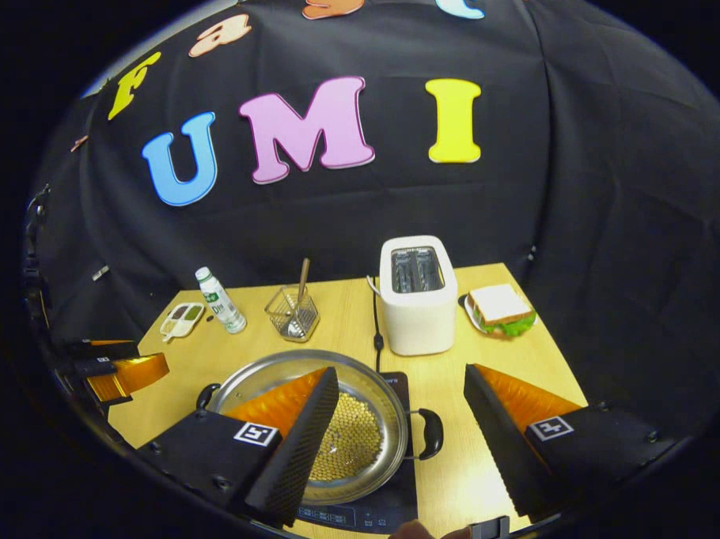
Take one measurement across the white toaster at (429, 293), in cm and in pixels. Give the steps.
True size ≈ 12.2 cm
Edge pixels: (380, 299), (458, 291)
Size in the image = √((458 - 380)² + (299 - 291)²) = 78 px
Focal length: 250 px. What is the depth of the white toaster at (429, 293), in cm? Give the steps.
Depth = focal length × true size / size in the image = 250 × 12.2 / 78 = 39.1 cm
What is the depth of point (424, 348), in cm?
44.1
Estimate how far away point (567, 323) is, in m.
0.83
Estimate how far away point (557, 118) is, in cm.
61.2
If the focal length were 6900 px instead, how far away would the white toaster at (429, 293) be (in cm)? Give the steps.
Depth = focal length × true size / size in the image = 6900 × 12.2 / 78 = 1079.2 cm
